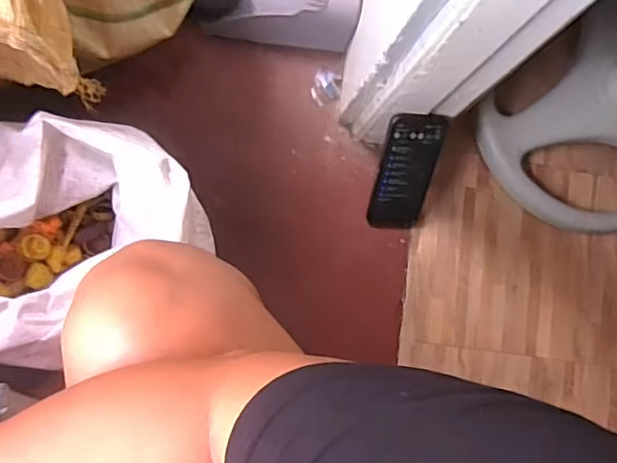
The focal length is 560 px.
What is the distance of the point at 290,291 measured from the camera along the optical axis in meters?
0.80

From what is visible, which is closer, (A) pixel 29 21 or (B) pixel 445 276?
(A) pixel 29 21

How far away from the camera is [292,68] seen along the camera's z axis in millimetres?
865

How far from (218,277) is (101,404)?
0.400ft

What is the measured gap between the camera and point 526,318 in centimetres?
87.6

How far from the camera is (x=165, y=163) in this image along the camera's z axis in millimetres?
552

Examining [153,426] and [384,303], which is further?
[384,303]

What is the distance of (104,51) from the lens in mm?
655

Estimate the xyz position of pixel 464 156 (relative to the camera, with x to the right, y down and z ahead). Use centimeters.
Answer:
(23.7, -11.0, 89.1)

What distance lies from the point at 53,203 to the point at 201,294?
346 millimetres

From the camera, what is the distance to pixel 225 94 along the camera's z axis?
83.5 centimetres

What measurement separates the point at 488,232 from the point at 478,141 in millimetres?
141

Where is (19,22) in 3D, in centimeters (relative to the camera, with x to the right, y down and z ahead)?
(-24.4, -17.3, 47.5)

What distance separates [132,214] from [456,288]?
0.50 m

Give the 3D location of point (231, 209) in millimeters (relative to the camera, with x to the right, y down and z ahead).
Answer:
(-111, -27, 787)

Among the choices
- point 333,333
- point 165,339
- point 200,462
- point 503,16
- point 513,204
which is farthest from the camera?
point 513,204

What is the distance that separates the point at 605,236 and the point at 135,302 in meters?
0.85

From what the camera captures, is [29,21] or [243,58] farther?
[243,58]

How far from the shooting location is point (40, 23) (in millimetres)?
497

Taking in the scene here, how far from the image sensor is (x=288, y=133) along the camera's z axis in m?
0.84

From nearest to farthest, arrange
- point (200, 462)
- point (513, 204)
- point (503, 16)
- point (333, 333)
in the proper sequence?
1. point (200, 462)
2. point (503, 16)
3. point (333, 333)
4. point (513, 204)

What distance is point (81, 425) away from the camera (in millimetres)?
249

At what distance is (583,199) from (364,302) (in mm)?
403
